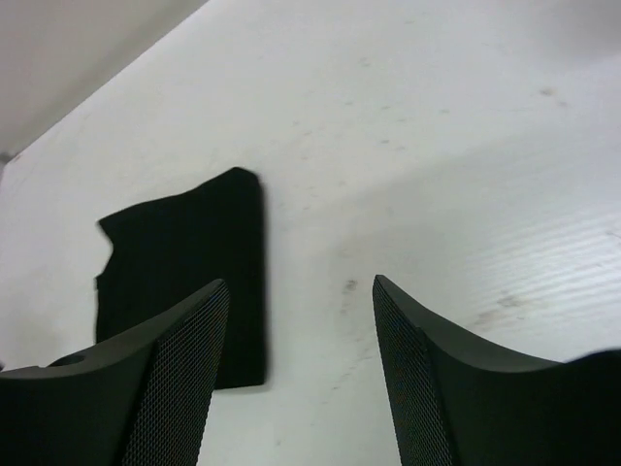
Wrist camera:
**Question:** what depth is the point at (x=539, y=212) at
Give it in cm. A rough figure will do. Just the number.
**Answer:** 21

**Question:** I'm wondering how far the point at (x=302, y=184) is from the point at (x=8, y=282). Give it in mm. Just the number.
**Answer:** 537

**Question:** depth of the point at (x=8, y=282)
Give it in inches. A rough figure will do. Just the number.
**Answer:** 23

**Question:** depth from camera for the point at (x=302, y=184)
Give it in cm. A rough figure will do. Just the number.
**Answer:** 31

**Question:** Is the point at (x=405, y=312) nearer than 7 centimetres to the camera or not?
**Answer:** No

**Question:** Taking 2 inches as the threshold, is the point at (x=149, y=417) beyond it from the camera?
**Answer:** Yes

